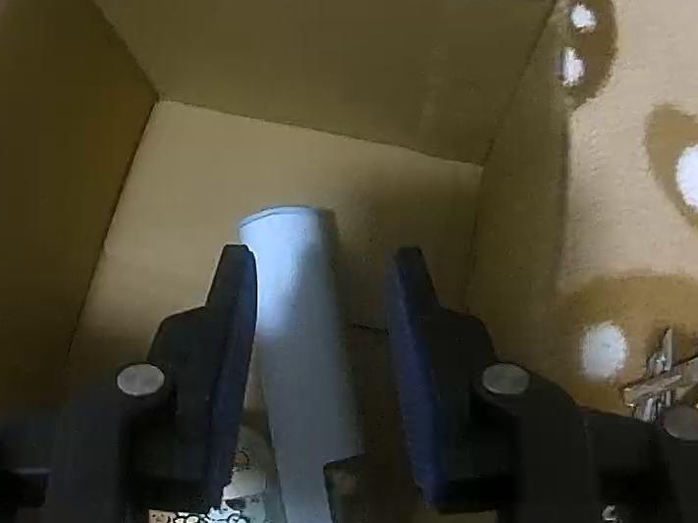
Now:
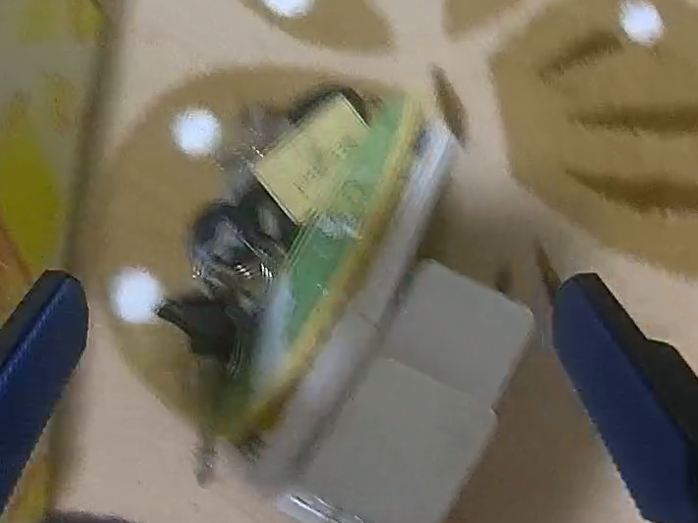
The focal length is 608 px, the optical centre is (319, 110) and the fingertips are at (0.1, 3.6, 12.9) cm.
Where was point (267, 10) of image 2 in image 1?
[682, 199]
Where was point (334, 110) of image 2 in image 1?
out of view
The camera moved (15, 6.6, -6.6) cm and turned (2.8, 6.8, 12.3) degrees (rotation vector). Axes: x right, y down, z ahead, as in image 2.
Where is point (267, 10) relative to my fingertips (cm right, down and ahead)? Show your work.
In image 1: (682, 199)
Lens distortion: too large to triangulate
Depth: about 28.9 cm
Right of the camera = (x - centre x) * depth / focal length = (267 - 319) * 28.9 / 608 = -2.5 cm
Down from the camera = (y - centre y) * depth / focal length = (10 - 110) * 28.9 / 608 = -4.8 cm
Offset = (right, down, depth) - fingertips = (-2.5, -4.8, 28.9) - (0.1, 3.6, 12.9) = (-2.6, -8.4, 16.0) cm
Would the fingertips close on that exact spot? no
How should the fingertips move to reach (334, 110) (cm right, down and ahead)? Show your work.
In image 1: out of view, so can't triangulate
Depth: about 24.7 cm
Right of the camera = (x - centre x) * depth / focal length = (334 - 319) * 24.7 / 608 = 0.6 cm
Down from the camera = (y - centre y) * depth / focal length = (110 - 110) * 24.7 / 608 = 0.0 cm
Offset = (right, down, depth) - fingertips = (0.6, 0.0, 24.7) - (0.1, 3.6, 12.9) = (0.5, -3.6, 11.8) cm
Would the fingertips close on that exact spot? no
